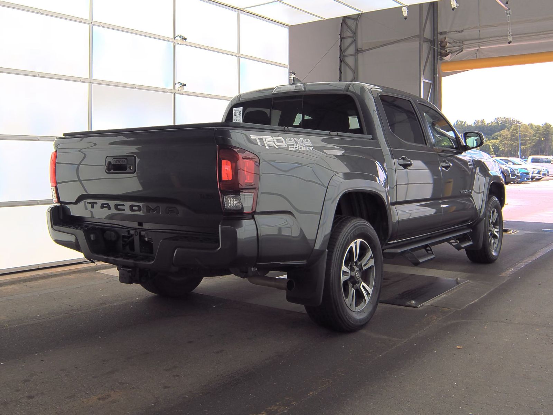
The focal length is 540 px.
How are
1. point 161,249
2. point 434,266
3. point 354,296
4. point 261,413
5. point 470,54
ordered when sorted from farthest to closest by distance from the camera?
point 470,54
point 434,266
point 354,296
point 161,249
point 261,413

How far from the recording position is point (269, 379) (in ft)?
11.3

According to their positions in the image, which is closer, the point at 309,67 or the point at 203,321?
the point at 203,321

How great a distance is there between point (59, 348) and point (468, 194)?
474 centimetres

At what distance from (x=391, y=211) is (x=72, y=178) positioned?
2694mm

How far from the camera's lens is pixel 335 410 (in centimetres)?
300

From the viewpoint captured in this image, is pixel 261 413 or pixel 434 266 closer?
pixel 261 413

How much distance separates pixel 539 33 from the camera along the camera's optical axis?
1953cm

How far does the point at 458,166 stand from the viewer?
245 inches

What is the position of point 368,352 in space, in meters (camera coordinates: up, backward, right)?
(-1.05, -3.93, 0.67)

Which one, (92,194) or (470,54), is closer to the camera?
(92,194)

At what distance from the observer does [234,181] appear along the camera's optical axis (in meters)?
3.32

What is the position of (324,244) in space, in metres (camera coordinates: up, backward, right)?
(-0.27, -3.94, 0.35)

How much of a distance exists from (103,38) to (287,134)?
548cm

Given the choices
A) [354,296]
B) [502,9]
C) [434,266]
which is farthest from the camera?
[502,9]

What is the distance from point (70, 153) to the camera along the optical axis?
4211 millimetres

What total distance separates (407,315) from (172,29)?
21.7 ft

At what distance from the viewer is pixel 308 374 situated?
3.54 meters

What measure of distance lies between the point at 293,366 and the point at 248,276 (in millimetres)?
684

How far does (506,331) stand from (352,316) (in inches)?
50.2

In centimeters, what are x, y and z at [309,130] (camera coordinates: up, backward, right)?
(56, -394, 24)

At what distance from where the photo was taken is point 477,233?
6.91 m

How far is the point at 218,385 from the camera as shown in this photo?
11.1 feet
